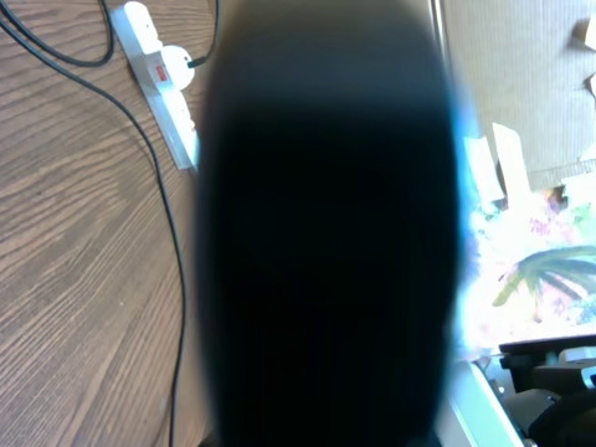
which farther the spot at x=160, y=174 or the spot at x=450, y=26: The spot at x=450, y=26
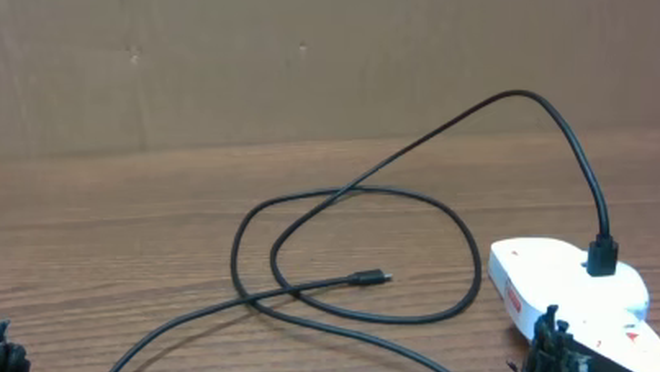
which farther the spot at x=223, y=58 or the spot at x=293, y=290: The spot at x=223, y=58
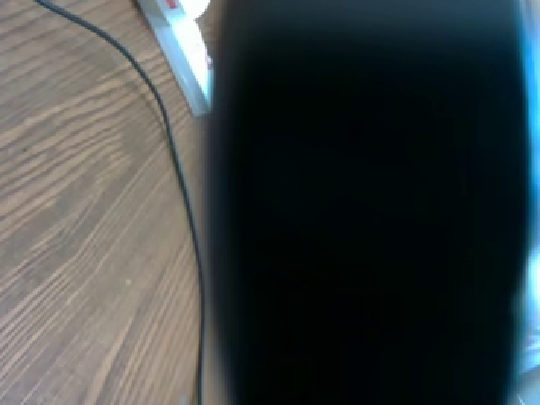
which farther the spot at x=192, y=114 or the spot at x=158, y=338: The spot at x=192, y=114
